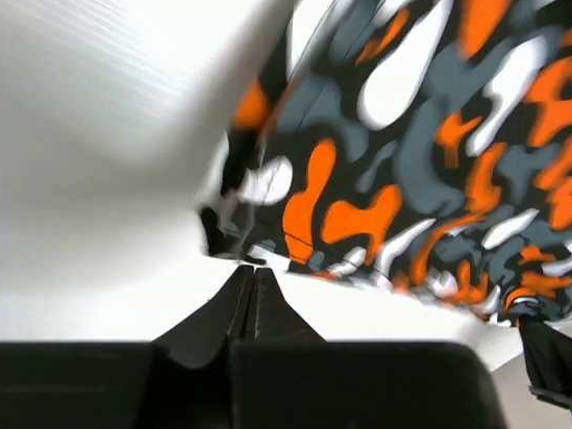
Measured from the camera, the spot at column 114, row 185 is 16.2 cm away.
Of the spot at column 288, row 98 and the spot at column 433, row 96, the shallower in depth is the spot at column 288, row 98.
The z-distance from the camera to the spot at column 57, row 304 is 19.5 cm.
In the depth comparison of the spot at column 470, row 202 and the spot at column 193, row 43, the closer one is the spot at column 193, row 43.
